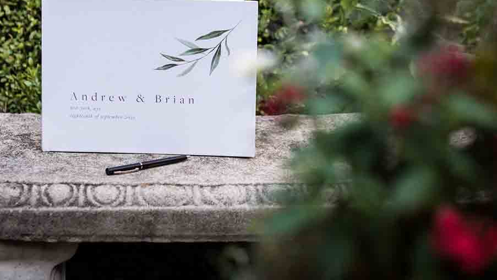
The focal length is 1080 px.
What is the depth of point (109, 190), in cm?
144.6
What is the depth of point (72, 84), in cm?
152.7
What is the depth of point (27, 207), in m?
1.429
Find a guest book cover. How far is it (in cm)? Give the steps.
Position in the image: (149, 67)
Endpoints: (42, 73), (254, 57)
Span in pixels = √((254 − 42)² + (73 − 57)²) = 213 px
True span ≈ 30.0 cm
Distance = focal length × true span / span in pixels = 1080 × 30.0 / 213 = 152.1 cm
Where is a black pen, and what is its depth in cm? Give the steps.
Position in the image: (144, 165)
Endpoints: (105, 171), (186, 157)
Span in pixels = √((186 − 105)² + (171 − 157)²) = 82 px
True span ≈ 11.4 cm
Distance = focal length × true span / span in pixels = 1080 × 11.4 / 82 = 150.1 cm
